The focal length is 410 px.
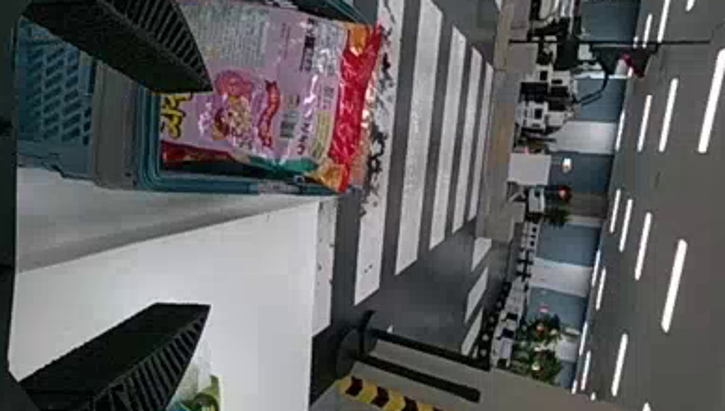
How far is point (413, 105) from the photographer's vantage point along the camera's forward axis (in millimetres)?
3223

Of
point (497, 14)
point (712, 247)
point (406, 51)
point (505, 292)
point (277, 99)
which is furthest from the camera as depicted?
point (505, 292)

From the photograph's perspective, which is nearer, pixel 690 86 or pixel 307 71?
pixel 307 71

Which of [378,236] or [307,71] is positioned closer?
[307,71]

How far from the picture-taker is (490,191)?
22.171 feet

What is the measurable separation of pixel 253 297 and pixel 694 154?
6.72 metres

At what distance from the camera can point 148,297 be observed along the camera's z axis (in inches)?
17.28

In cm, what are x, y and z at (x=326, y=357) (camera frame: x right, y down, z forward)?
(-22.6, 94.1, 251.2)

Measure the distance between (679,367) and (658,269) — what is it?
6.255 ft

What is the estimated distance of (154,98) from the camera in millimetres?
238

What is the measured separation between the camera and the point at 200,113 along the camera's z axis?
1.194 ft

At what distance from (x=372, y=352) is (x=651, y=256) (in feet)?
19.78

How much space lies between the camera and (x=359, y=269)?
277.0 cm

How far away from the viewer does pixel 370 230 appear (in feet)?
9.25

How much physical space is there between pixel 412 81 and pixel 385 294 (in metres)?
1.69

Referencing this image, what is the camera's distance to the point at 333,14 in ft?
1.40

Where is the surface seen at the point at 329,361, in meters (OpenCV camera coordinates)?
(-0.208, 0.988, 2.573)

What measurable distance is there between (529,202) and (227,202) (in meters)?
13.67

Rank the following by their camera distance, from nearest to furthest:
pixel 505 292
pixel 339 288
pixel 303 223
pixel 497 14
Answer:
pixel 303 223 < pixel 339 288 < pixel 497 14 < pixel 505 292

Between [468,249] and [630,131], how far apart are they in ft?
24.60

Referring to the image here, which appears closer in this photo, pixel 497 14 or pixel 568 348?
pixel 497 14

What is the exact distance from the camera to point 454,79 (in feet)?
13.73

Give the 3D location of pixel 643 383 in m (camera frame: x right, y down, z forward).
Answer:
(4.123, 2.622, 6.015)
